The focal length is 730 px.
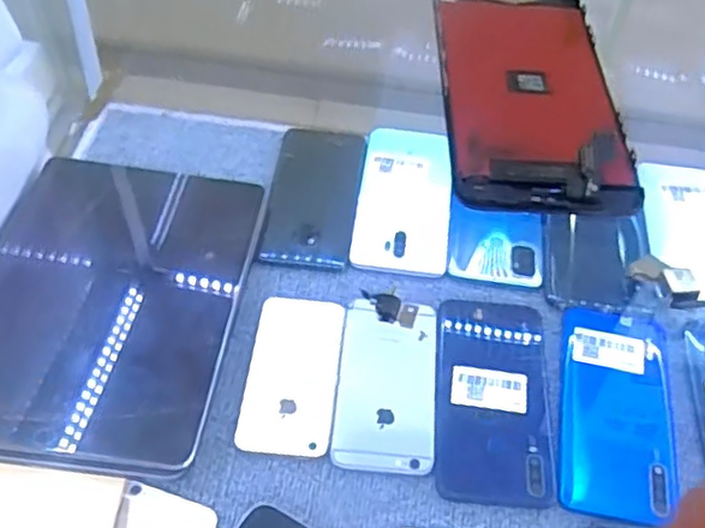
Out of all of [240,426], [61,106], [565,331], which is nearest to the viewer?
[240,426]

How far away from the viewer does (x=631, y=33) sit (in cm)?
163.1

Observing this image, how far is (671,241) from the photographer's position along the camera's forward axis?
0.581m

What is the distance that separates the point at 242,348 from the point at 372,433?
11.4 cm

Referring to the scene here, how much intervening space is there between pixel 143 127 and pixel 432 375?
35.0 centimetres

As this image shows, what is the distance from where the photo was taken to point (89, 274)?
0.726m

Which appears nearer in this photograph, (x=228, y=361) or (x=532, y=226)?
(x=228, y=361)

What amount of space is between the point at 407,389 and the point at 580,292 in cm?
16.5

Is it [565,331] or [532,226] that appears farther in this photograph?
[532,226]

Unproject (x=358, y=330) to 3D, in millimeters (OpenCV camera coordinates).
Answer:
(5, 48, 512)

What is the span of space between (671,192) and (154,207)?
1.961 ft

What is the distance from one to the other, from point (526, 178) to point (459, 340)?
307mm

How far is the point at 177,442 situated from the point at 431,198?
0.285 metres

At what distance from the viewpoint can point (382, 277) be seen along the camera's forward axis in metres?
0.551

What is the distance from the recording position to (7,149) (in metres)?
0.539

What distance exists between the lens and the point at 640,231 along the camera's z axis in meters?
0.586

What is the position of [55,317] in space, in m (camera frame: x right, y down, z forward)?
(-0.276, 0.051, 0.692)

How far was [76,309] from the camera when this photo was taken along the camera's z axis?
28.41 inches

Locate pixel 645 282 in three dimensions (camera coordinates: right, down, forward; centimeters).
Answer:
(22.7, 1.5, 55.2)

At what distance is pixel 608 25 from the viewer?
5.412 ft

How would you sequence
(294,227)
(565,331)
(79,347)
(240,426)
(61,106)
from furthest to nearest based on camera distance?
(79,347) → (61,106) → (294,227) → (565,331) → (240,426)

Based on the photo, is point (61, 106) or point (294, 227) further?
point (61, 106)

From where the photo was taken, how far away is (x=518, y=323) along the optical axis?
52.7cm
